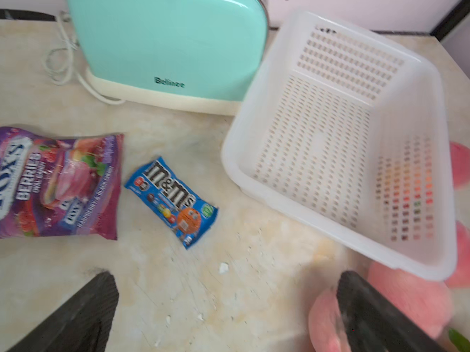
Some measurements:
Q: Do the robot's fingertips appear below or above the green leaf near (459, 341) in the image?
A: The robot's fingertips appear above the green leaf near (459, 341) in the image.
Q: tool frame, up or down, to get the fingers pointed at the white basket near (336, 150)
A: For pointing at the white basket near (336, 150), the required vertical shift in the end effector's frame is down.
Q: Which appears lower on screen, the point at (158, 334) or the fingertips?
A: The point at (158, 334) is lower in the image.
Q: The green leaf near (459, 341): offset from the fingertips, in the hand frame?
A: 273 mm to the right, 220 mm down and 90 mm forward, gripper frame.
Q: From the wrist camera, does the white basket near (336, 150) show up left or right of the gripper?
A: Going by the photo, right.
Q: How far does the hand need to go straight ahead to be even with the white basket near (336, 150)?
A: About 298 mm.
